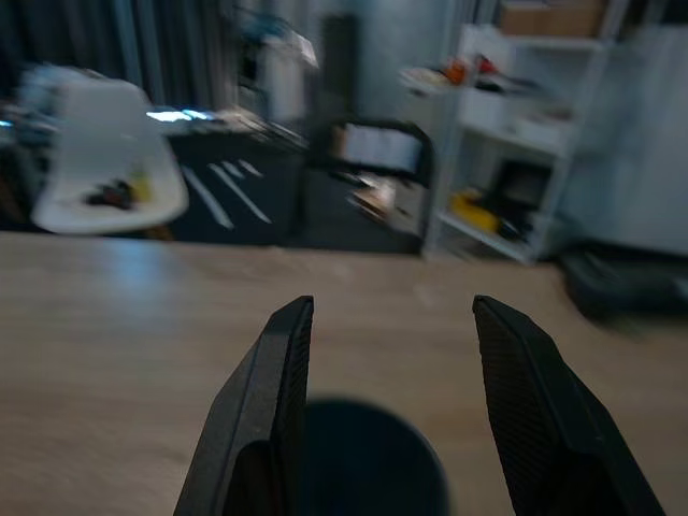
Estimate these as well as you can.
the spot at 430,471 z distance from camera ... 18.9 centimeters
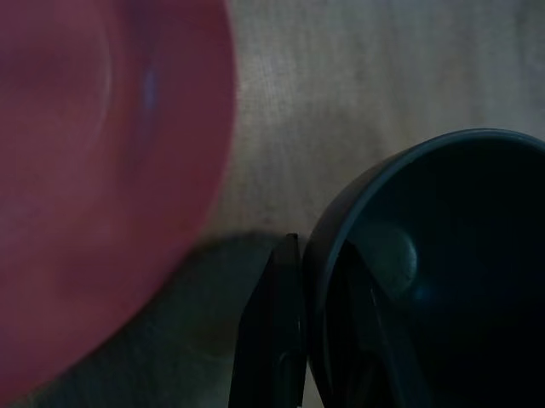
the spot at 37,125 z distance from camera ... 11.4 centimeters
